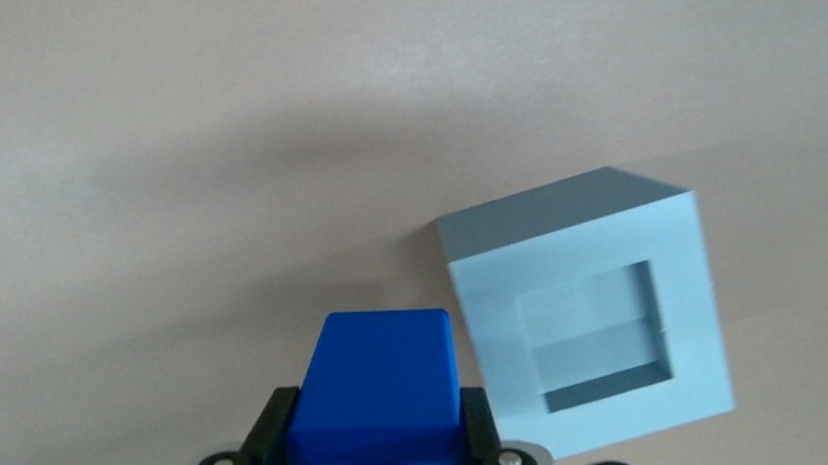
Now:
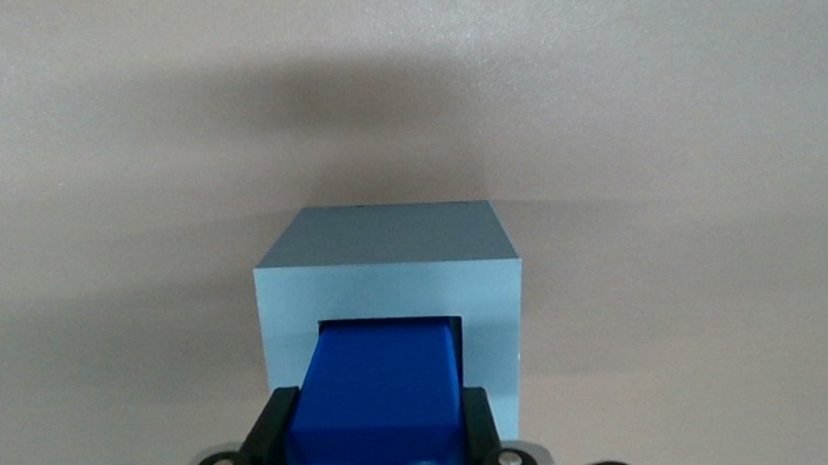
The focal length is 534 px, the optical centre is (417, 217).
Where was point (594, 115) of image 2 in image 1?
[693, 93]
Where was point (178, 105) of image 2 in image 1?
[310, 155]
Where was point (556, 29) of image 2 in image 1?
[646, 22]
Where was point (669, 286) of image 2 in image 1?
[793, 241]
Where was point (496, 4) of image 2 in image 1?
[587, 10]
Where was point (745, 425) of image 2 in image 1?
out of view
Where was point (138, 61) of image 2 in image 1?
[270, 122]
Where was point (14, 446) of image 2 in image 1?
out of view
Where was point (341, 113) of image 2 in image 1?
[461, 135]
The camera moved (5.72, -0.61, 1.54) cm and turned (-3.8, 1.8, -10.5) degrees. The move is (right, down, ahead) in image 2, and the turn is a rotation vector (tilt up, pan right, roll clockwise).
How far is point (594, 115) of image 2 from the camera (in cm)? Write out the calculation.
Match in image 1: (693, 93)
Lens distortion: small
Corrected for the turn = (693, 93) rotated by (3.8, -1.8, 10.5) degrees = (697, 109)
Shift in x = 697 − 594 = 103 px
Pixels from centre = 697 − 417 = 280 px
Depth = (focal length × move right − pixels from centre × move ahead) ÷ shift = (534 × 5.72 − 280 × 1.54) ÷ 103 = (3054.48 − 431.2) ÷ 103 = 2623.28 ÷ 103 = 25.5 cm
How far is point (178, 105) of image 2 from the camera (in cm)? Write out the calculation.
Match in image 1: (310, 155)
Lens distortion: small
Corrected for the turn = (310, 155) rotated by (3.8, -1.8, 10.5) degrees = (308, 98)
Shift in x = 308 − 178 = 130 px
Pixels from centre = 308 − 417 = -109 px
Depth = (focal length × move right − pixels from centre × move ahead) ÷ shift = (534 × 5.72 − (-109) × 1.54) ÷ 130 = (3054.48 − (-167.86)) ÷ 130 = 3222.34 ÷ 130 = 24.8 cm
